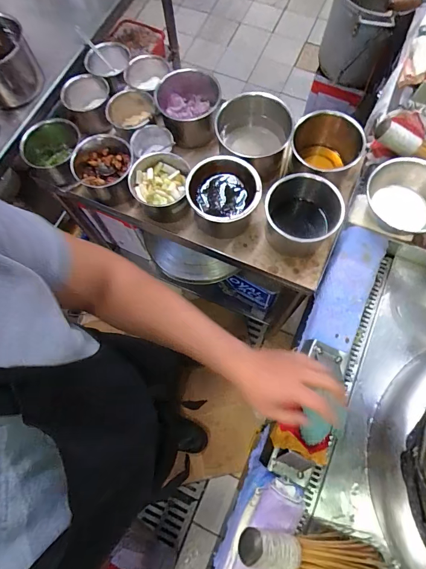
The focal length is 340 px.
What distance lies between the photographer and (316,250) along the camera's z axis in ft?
2.563

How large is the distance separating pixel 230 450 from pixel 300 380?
39.35 inches

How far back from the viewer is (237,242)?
0.800m

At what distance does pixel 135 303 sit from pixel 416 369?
0.589 m

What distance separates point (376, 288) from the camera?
0.780m

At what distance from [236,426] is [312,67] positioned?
193.4 centimetres

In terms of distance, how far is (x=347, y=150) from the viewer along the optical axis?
33.14 inches

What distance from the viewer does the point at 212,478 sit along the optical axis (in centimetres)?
130.1

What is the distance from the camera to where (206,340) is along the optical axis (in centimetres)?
46.4

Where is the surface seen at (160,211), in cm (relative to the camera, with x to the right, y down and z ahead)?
(-12.1, -16.8, 78.1)

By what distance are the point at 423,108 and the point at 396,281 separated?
415 millimetres

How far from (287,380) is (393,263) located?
1.615 feet

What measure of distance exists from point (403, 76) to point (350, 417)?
818 millimetres

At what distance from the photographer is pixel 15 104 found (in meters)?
0.855

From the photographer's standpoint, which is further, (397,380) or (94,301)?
(397,380)

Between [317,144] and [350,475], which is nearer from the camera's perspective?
[350,475]

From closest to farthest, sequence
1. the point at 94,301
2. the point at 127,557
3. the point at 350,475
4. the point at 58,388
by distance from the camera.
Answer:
the point at 58,388 < the point at 94,301 < the point at 350,475 < the point at 127,557

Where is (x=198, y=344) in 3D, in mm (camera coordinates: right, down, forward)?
(-20, 80, 458)

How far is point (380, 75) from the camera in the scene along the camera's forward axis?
1.297 m

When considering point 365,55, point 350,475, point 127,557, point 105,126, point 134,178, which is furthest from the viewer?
point 365,55

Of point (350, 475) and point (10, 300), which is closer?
point (10, 300)

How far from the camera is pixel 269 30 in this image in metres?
1.983

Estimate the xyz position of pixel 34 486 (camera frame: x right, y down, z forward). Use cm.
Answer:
(-13.5, 15.3, 25.9)
